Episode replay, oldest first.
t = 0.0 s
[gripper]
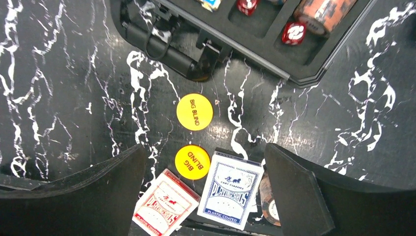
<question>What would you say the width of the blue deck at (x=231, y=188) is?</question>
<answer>6.6 cm</answer>
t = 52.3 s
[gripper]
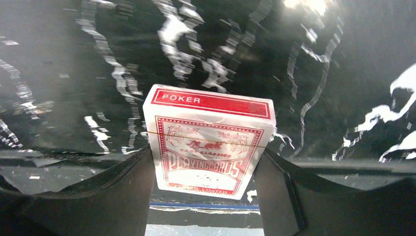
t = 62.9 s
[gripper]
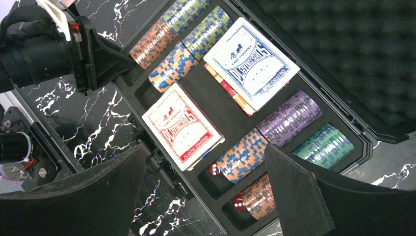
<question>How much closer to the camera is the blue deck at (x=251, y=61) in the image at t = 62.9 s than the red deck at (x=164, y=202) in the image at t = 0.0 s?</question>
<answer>5.0 cm</answer>
